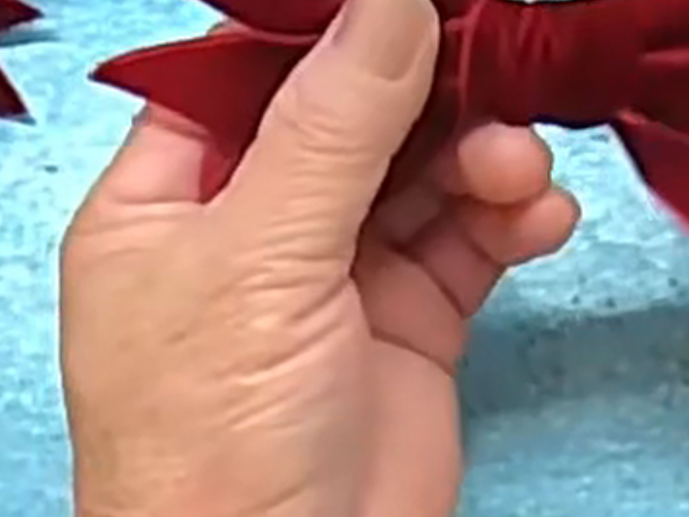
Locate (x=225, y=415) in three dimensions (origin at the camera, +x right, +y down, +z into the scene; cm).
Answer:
(-1.7, 2.3, 22.6)

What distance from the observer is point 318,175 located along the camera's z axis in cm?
23.4

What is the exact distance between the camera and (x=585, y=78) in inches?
9.61

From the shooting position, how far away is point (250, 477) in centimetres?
22.6

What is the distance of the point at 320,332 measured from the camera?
23.1 centimetres

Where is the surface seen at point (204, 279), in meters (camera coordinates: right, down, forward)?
(-0.021, 0.003, 0.235)

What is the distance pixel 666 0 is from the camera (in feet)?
0.796

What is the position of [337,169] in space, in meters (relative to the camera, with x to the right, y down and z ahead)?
(-0.001, -0.014, 0.235)

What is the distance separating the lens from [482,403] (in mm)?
312

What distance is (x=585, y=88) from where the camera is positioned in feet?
0.804

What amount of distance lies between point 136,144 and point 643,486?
0.410 feet

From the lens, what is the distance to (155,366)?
9.17 inches

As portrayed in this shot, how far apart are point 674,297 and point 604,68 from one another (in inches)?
3.33

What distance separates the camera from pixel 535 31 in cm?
24.1
